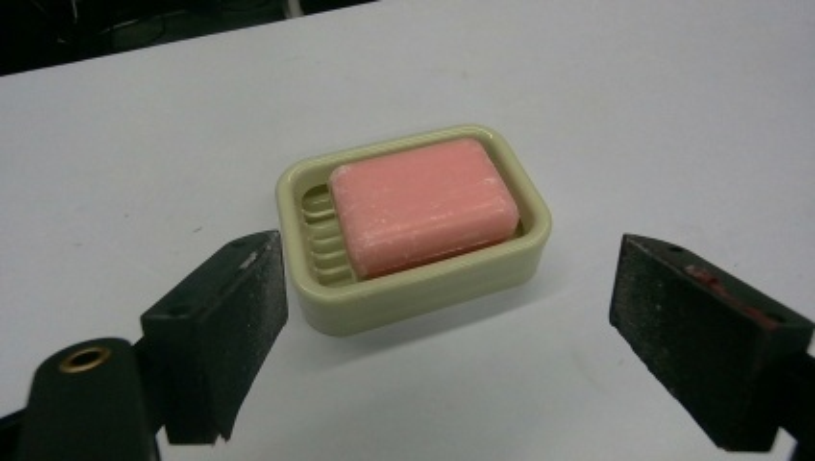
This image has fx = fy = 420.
Prompt: Would you mind estimating how wide the pink soap at x=423, y=204 is?
Response: approx. 5.3 cm

Prompt: Along its longest axis, how long is the pink soap at x=423, y=204?
Response: approx. 7.5 cm

Prompt: Estimate how far the soap dish at x=414, y=289 lies from the pink soap at x=423, y=204 in the physical scene.
Response: approx. 3.7 cm

